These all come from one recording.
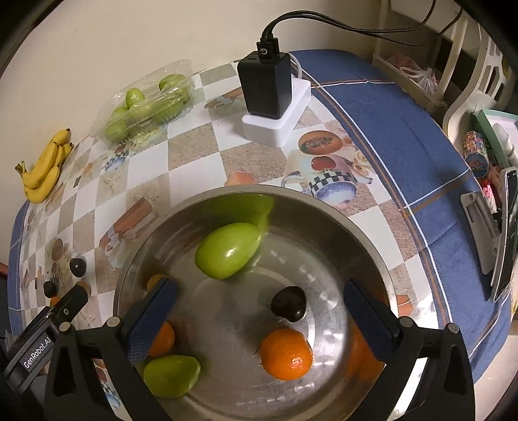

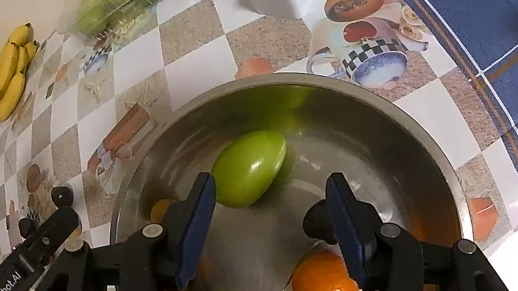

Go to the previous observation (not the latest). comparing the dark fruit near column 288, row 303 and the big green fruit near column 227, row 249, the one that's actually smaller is the dark fruit.
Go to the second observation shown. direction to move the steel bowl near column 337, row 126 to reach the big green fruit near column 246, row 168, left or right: left
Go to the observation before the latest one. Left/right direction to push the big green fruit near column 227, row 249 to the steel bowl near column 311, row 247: right.
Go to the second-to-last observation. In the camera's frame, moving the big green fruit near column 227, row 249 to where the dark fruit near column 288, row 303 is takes 44 mm to the right, 38 mm down and 10 mm back.
